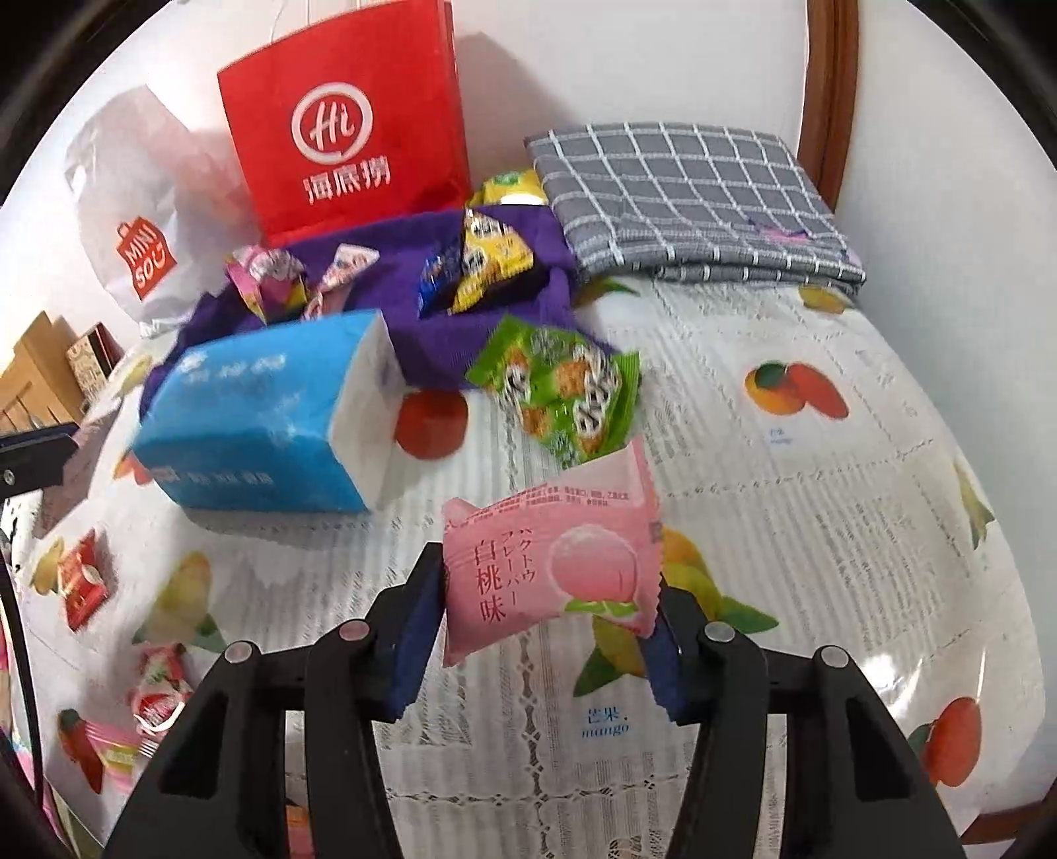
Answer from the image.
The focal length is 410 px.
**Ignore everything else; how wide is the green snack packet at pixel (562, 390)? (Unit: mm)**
52 millimeters

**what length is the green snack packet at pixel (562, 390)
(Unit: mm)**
84 millimeters

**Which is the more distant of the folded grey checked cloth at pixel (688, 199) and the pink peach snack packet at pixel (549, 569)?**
the folded grey checked cloth

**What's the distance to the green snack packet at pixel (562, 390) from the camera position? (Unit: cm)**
17.9 centimeters

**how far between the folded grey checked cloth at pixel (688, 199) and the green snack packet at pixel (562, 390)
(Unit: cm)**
29.7 centimeters

